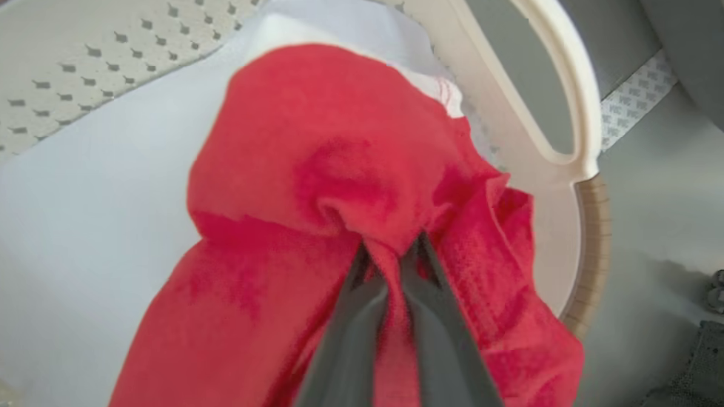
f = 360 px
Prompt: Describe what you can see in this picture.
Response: A pair of dark gripper fingers is at a bunched-up piece of red fabric, which lies over a pale plastic basket with a handle and small holes in its side. Something white and smooth is beneath the fabric. A grey surface is visible outside the basket on the right, with a bit of dark material at the edge.

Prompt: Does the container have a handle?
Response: Yes, there is a pale looped handle at its rim.

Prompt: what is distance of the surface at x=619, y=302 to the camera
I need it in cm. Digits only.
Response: 32

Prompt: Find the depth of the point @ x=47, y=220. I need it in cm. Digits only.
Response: 19

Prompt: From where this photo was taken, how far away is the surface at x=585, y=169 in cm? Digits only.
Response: 14

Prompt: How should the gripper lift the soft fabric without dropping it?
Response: Pinch a thick fold firmly between the fingers and lift it slowly so it doesn't slip or snag on the basket.

